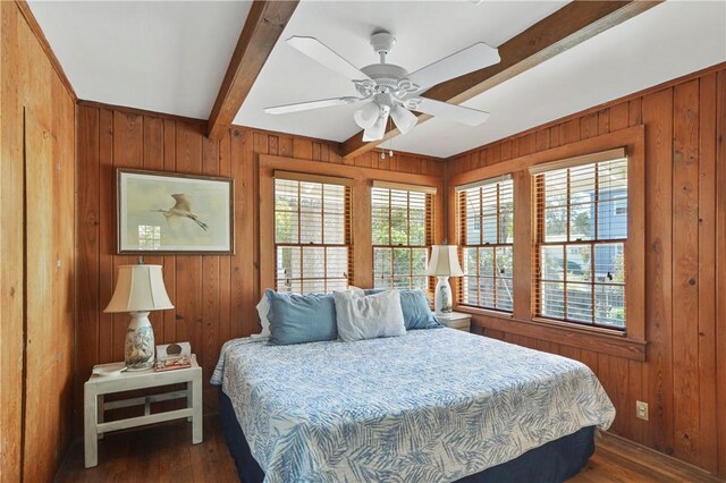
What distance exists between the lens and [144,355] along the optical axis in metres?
2.60

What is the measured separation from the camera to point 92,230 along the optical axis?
285cm

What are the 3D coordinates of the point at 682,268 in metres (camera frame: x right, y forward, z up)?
(2.06, 2.51, -0.17)

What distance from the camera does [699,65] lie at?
7.58ft

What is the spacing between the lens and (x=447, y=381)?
208 cm

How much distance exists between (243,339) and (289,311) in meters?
0.49

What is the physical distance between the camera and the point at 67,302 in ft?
8.43

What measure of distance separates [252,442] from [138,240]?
1855 mm

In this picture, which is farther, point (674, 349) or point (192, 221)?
point (192, 221)

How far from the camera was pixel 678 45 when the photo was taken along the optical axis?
82.5 inches

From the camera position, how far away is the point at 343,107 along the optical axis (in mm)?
2936

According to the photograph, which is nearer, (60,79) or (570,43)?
(570,43)

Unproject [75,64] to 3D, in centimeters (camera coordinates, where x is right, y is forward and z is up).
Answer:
(-169, 228, 104)

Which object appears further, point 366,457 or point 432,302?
point 432,302

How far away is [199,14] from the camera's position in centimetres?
181

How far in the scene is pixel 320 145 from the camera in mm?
3766

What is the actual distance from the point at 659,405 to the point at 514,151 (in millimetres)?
2311

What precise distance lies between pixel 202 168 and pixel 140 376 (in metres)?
1.66

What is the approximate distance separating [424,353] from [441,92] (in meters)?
1.73

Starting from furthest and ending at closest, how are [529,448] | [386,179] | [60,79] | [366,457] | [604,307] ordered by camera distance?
[386,179] > [604,307] > [60,79] > [529,448] > [366,457]

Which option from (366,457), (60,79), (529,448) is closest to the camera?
(366,457)

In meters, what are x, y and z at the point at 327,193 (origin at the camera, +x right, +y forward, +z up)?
(-0.35, 3.83, 0.47)

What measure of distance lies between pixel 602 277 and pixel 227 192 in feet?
10.1
